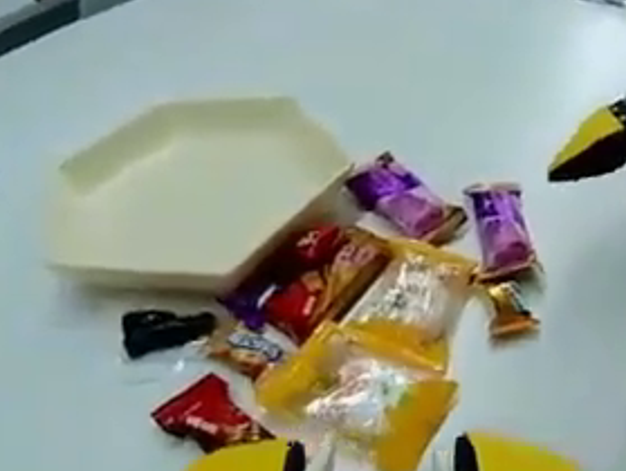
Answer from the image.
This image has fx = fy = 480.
In this picture, how far from the camera is point 620,440? 16.7cm
How far is the cream tray @ 196,182 from where the picture was taken? 33.9cm
In this picture, how far from the camera is point 546,241? 27.0cm
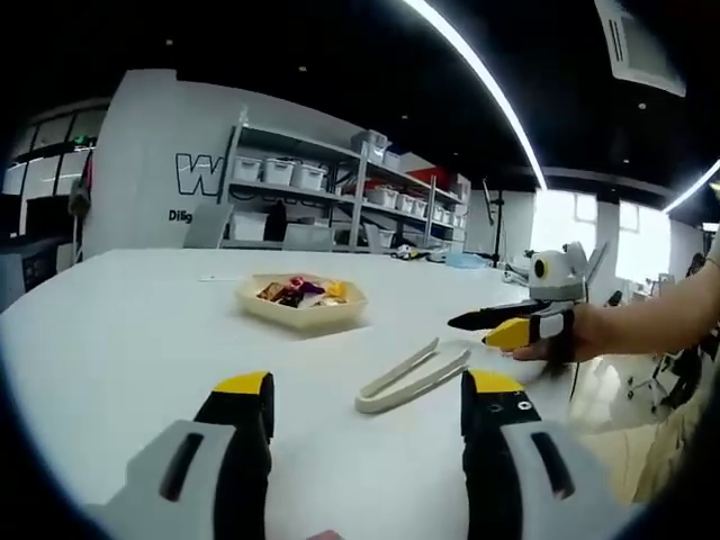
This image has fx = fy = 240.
In this picture, how far from the camera is point 476,192? 496.6cm
How far is point 260,401 from where the picture was taken? 7.9cm
In this picture, how far from the camera is point 503,95? 166.9cm
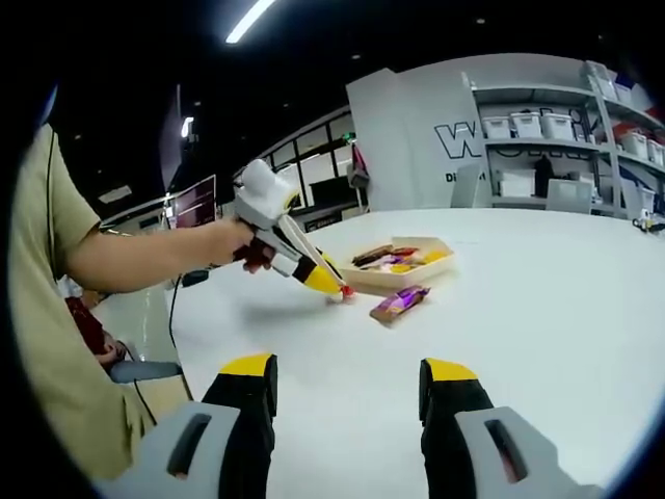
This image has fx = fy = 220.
In this picture, how far from the camera is the purple packet @ 400,301? 25.4cm
How far is the red candy @ 345,294 from where the picture was taken? 31.7cm
In this picture, how far from the camera is the tray @ 407,277? 30.1cm
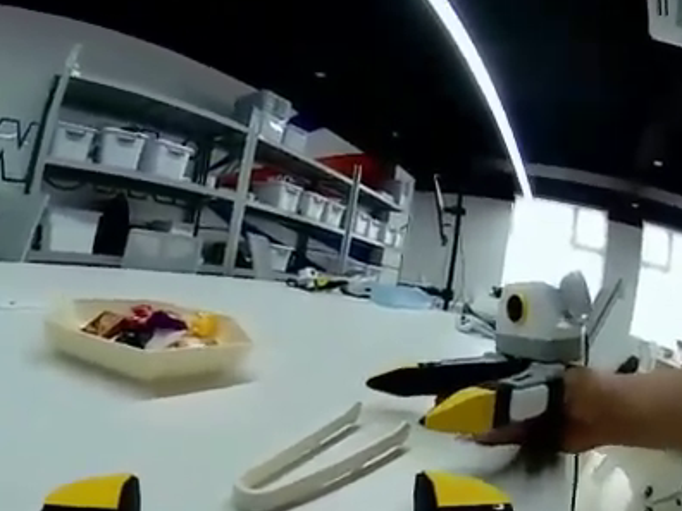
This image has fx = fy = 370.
In this picture, how far from the camera is the shallow beige tray @ 154,360? 23.1cm
How far is point 343,436 from where the picture was taken? 23.5cm
In this picture, how far from the camera is point 424,26? 247.8cm
